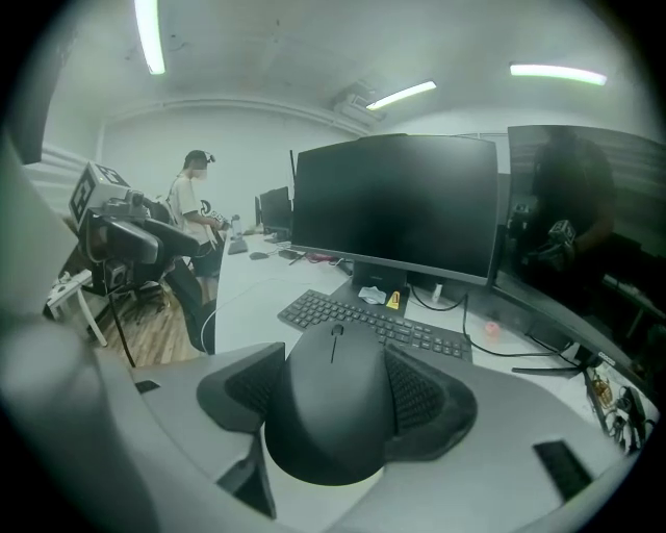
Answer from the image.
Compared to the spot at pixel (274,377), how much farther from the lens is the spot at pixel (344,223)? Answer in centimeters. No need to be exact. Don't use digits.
Thirty-three centimetres.

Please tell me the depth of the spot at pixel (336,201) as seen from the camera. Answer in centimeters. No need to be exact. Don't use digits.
Forty centimetres.

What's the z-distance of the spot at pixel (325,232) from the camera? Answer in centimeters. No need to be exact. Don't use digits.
Forty-three centimetres.

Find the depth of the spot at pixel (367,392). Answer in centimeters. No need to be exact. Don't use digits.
Six centimetres.

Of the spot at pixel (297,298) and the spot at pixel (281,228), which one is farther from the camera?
The spot at pixel (281,228).

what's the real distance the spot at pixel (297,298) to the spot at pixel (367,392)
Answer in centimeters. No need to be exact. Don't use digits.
Forty-two centimetres.

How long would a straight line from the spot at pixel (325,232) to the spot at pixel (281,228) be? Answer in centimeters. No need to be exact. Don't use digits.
Ninety-three centimetres.

